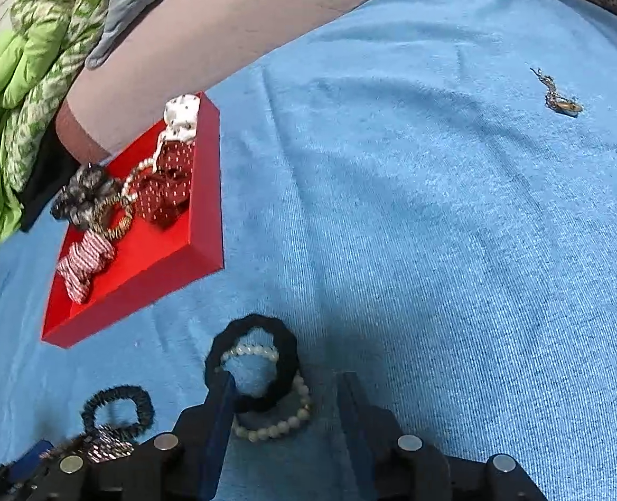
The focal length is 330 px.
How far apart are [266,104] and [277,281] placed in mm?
210

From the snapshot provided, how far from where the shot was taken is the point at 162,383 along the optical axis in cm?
19.0

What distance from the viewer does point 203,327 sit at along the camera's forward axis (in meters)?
0.200

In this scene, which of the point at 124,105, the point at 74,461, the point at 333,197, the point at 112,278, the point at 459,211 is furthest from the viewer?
the point at 124,105

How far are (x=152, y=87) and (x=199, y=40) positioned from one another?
11.2 cm

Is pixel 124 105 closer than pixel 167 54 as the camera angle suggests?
No

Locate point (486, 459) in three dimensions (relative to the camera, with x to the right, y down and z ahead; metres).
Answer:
(0.075, 0.080, 0.096)

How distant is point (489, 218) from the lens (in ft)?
0.495

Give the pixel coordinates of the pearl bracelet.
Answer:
(275, 421)

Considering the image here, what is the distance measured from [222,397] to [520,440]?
0.389ft

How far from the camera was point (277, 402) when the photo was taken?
0.486 ft

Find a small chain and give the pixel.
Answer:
(563, 106)

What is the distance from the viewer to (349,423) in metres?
0.090

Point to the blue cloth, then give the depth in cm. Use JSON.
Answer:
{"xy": [449, 249], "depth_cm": 15.4}

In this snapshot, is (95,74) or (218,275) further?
(95,74)

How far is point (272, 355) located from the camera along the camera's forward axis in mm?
166

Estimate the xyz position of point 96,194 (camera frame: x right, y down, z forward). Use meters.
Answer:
(-0.255, -0.078, 0.332)

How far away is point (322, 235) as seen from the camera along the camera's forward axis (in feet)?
0.644

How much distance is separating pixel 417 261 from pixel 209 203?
0.524 ft

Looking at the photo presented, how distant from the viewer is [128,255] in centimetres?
28.7
